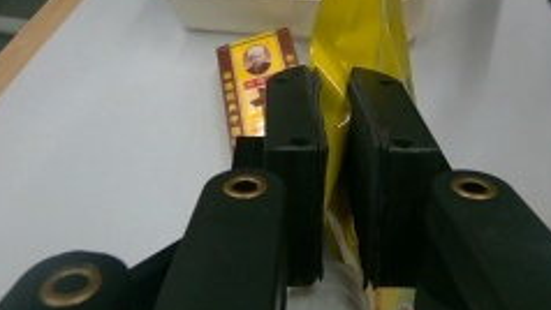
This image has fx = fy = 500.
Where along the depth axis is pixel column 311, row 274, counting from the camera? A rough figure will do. I'd say 8 centimetres.
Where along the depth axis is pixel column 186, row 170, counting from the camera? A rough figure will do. I'd say 36 centimetres.
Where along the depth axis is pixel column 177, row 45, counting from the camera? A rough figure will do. I'd say 44 centimetres.
